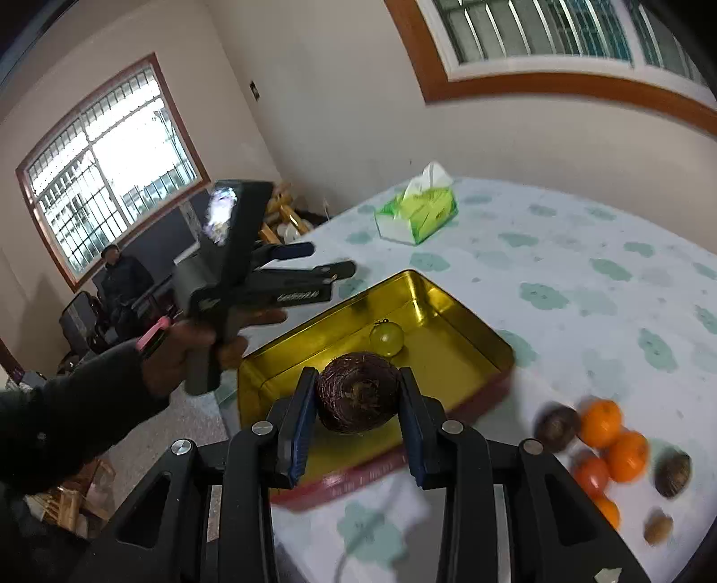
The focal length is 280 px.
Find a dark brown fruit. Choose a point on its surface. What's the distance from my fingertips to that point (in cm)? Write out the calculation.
Where the fingertips would meet: pixel (359, 381), depth: about 12.9 cm
Dark brown fruit: pixel (358, 392), depth: about 10.1 cm
Ahead = object depth - fingertip depth = 10.1 - 12.9 = -2.8 cm
Right of the fingertips: about 0.0 cm
Down from the fingertips: about -0.4 cm
Distance = sqrt(ahead^2 + right^2 + down^2) = sqrt((-2.8)^2 + 0.0^2 + (-0.4)^2) = 2.8 cm
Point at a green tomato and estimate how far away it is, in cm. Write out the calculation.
Pixel: (387, 339)
Opposite edges: (370, 331), (403, 346)
Size in pixels = sqrt((403 - 370)^2 + (346 - 331)^2) = 36 px
Physical size: about 3.7 cm
Depth = focal length * physical size / size in pixels = 280 * 3.7 / 36 = 28.8 cm
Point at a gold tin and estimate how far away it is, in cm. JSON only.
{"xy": [487, 334], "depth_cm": 22.1}
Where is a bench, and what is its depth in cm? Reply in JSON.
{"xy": [584, 279], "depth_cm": 26.3}
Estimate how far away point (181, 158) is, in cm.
203.2
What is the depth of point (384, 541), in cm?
15.0
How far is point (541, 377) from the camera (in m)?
0.207
